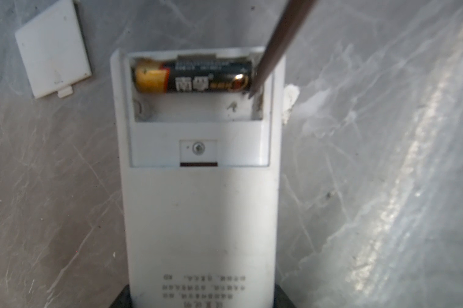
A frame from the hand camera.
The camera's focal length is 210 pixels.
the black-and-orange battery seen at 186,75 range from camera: 2.8 inches
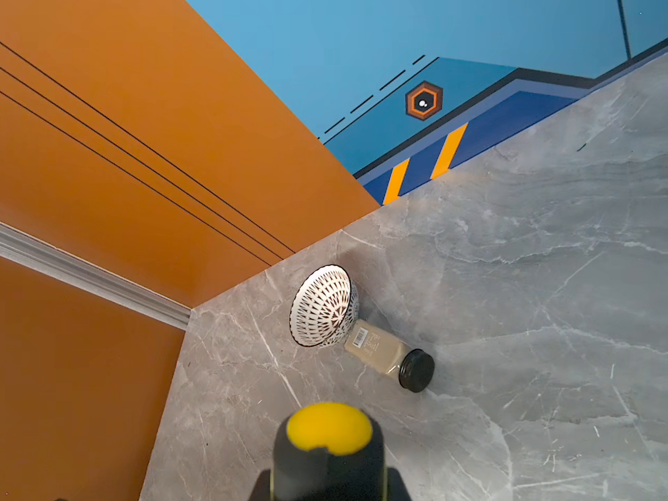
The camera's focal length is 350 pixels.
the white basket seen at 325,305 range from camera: 21.0 inches
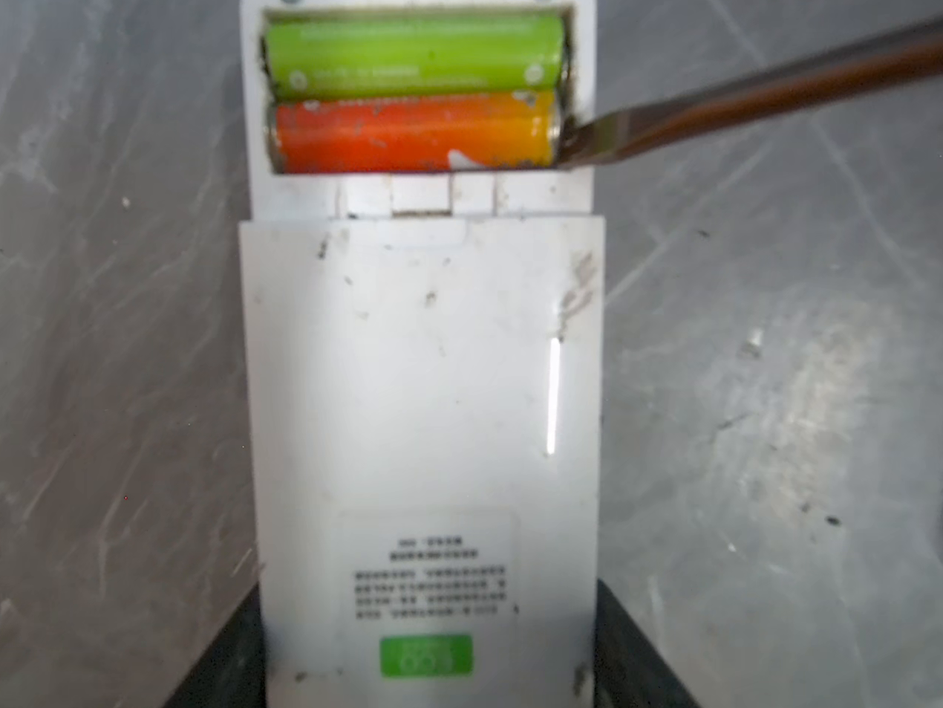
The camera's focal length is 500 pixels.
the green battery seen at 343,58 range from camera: 3.0 inches
